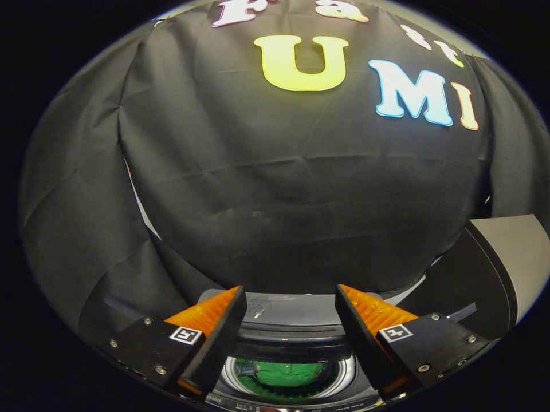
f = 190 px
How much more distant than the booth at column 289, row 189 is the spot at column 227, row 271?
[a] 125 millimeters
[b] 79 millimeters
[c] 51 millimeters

a

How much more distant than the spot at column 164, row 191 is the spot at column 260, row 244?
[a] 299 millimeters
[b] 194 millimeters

b

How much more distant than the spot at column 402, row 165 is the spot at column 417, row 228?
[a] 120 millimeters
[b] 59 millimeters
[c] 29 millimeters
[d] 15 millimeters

a

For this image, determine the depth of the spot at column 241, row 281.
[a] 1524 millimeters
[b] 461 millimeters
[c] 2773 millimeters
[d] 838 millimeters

d

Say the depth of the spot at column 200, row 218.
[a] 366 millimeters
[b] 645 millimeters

b

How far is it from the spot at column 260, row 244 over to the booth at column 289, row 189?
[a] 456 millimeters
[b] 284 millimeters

b

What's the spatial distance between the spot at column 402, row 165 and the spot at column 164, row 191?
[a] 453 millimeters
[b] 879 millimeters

b

